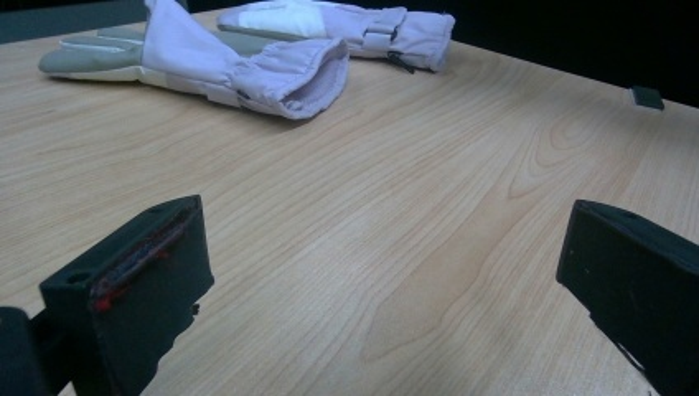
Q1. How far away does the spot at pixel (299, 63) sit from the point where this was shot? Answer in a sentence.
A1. The spot at pixel (299, 63) lies at roughly 26.2 centimeters from the camera.

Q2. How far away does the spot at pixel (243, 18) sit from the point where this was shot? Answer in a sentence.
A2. The spot at pixel (243, 18) lies at roughly 36.6 centimeters from the camera.

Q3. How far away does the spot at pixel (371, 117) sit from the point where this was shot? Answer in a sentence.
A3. The spot at pixel (371, 117) lies at roughly 27.2 centimeters from the camera.

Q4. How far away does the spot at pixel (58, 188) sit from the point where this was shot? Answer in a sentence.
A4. The spot at pixel (58, 188) lies at roughly 19.3 centimeters from the camera.

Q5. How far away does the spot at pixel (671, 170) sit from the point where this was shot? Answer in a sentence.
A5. The spot at pixel (671, 170) lies at roughly 23.3 centimeters from the camera.

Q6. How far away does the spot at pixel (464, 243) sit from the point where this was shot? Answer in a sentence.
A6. The spot at pixel (464, 243) lies at roughly 17.6 centimeters from the camera.

